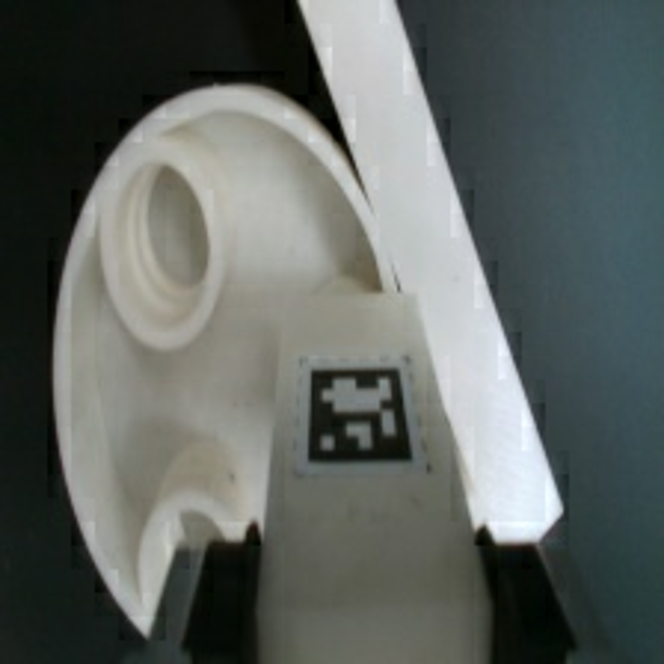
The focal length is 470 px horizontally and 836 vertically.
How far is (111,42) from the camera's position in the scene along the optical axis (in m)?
0.150

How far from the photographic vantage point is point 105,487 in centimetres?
15.0

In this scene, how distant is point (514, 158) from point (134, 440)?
140 mm

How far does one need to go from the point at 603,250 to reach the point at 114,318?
0.166m

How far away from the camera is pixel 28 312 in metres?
0.163

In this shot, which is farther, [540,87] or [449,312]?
[540,87]

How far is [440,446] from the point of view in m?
0.081

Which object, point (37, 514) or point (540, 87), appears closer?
point (540, 87)

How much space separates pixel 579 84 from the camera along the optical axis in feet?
0.504

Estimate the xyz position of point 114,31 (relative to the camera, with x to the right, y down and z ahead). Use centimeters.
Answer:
(-7.1, -5.3, 14.9)

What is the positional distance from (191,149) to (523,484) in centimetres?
11.3

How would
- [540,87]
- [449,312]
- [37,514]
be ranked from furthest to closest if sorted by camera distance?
[37,514], [540,87], [449,312]

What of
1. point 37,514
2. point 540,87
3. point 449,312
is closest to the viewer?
point 449,312

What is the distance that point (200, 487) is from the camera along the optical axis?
0.478 feet

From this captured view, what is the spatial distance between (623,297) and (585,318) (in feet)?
0.045

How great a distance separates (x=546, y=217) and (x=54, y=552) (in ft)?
0.630

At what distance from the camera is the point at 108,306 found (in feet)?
0.500

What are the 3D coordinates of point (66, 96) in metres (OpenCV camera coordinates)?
(-0.087, -0.042, 0.152)

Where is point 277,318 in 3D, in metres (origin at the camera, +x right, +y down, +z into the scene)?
(-0.020, -0.001, 0.156)

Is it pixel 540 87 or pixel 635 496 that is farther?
pixel 635 496

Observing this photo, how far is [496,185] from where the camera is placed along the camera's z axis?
6.24 inches

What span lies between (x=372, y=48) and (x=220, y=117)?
0.158 ft

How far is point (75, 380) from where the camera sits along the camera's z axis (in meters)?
0.142
